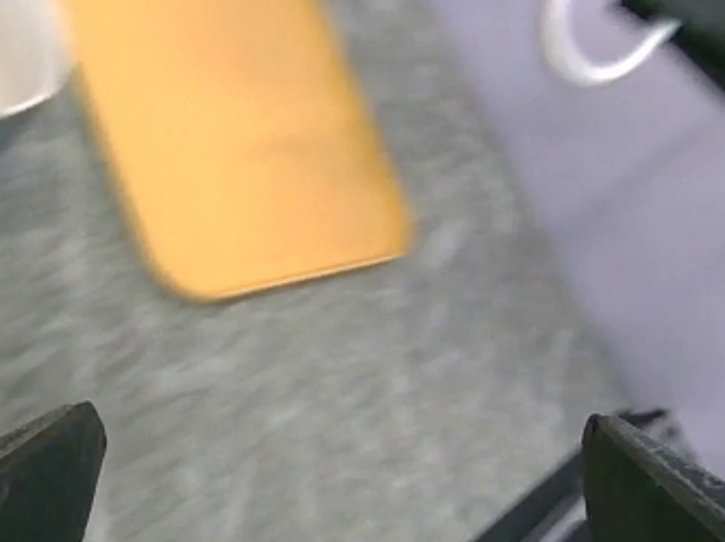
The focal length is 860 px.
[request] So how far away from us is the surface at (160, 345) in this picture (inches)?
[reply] 17.8 inches
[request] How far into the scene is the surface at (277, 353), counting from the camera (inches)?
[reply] 19.7 inches
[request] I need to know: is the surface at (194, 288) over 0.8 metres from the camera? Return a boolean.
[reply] false
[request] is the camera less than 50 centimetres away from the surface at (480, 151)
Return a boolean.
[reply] false
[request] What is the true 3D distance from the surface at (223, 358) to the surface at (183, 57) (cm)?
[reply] 19.8 centimetres
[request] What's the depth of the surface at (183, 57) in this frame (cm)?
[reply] 54.5 centimetres
